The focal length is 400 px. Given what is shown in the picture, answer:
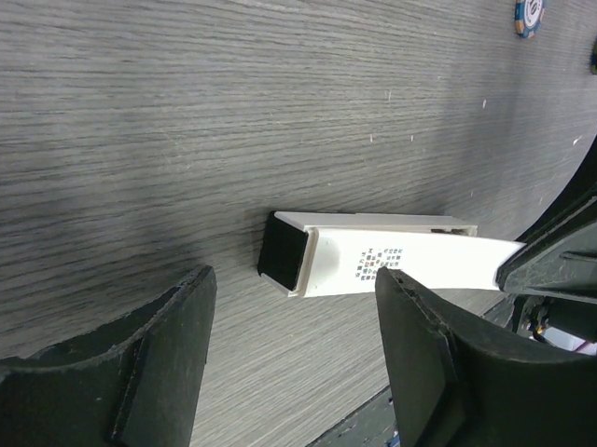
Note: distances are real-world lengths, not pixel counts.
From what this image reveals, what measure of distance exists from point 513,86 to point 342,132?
0.582 feet

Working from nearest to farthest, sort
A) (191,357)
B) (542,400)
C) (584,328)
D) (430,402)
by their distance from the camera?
(542,400), (430,402), (191,357), (584,328)

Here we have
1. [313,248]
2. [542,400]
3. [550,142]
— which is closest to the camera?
[542,400]

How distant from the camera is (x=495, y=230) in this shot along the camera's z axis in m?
0.34

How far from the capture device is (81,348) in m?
0.07

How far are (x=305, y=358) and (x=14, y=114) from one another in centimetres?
16.3

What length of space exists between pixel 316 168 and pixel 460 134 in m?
0.12

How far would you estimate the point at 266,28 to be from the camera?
0.14 meters

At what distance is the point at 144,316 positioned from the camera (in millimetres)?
96

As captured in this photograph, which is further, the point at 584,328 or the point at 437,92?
the point at 584,328

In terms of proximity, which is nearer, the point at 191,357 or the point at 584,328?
the point at 191,357

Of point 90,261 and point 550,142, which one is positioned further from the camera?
point 550,142

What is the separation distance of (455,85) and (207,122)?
160mm

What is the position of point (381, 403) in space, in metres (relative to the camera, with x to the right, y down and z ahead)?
(0.058, 0.127, 0.281)

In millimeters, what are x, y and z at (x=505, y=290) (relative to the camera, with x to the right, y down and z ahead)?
(111, 36, 213)

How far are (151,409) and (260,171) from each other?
0.315 feet

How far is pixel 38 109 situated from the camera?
0.342 ft

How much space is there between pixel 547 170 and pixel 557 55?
0.359ft

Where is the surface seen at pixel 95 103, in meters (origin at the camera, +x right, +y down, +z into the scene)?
(-0.056, -0.033, 0.112)

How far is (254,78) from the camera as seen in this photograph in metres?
0.14

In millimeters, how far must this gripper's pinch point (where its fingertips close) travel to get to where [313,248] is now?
11

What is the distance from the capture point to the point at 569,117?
14.92 inches

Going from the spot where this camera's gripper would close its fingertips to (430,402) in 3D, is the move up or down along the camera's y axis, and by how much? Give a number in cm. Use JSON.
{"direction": "down", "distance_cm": 2.1}

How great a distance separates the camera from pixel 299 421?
222 millimetres

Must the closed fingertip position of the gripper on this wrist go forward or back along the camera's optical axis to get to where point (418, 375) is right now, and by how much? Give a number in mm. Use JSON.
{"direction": "back", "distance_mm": 51}

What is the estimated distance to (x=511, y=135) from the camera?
302 millimetres

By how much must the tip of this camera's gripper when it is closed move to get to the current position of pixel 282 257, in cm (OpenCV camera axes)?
(-0.7, -0.5, 0.8)
